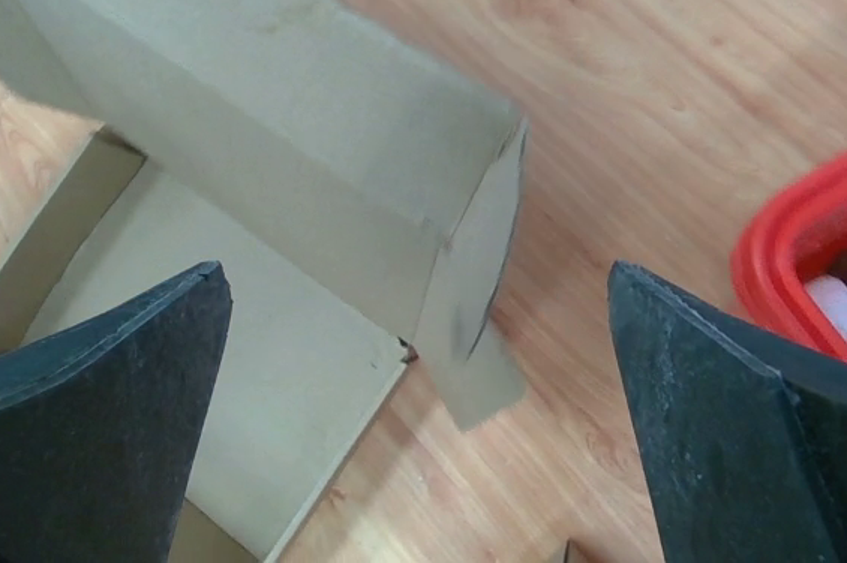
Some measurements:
To bring the box at pixel (324, 174) to the cardboard at pixel (122, 9), should the robot move it toward the left or the right side of the image?
left

Please state whether the cardboard at pixel (122, 9) is down or up from the box at pixel (324, 174) in the image frame.
up

